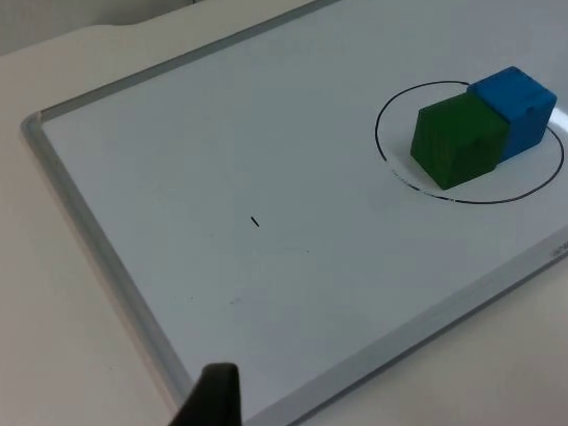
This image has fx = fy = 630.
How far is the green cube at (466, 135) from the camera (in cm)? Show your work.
True span ≈ 7.5 cm
Edge pixels: (414, 157), (505, 120)
Span in the image = √((505 - 414)² + (157 - 120)²) = 98 px
Depth = focal length × true span / span in the image = 630 × 7.5 / 98 = 48.2 cm
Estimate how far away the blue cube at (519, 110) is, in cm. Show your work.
True span ≈ 6.8 cm
Edge pixels: (501, 70), (535, 145)
Span in the image = √((535 - 501)² + (145 - 70)²) = 82 px
Depth = focal length × true span / span in the image = 630 × 6.8 / 82 = 52.2 cm
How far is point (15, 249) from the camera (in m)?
0.509
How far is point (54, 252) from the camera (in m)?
0.503
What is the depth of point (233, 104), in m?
0.605
